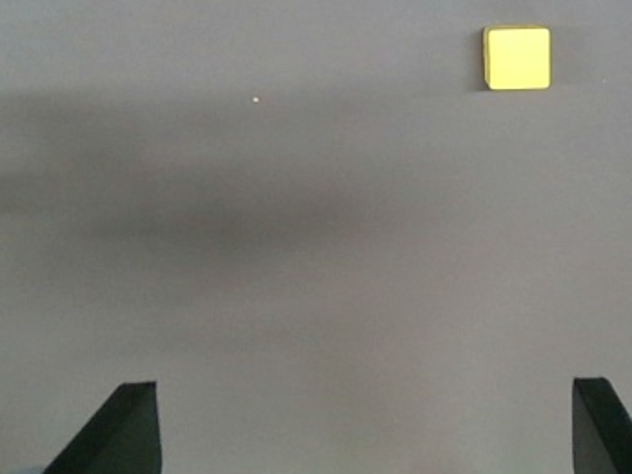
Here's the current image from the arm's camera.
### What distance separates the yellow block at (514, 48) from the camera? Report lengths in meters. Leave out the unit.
0.58

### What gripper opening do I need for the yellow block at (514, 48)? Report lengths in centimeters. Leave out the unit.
5

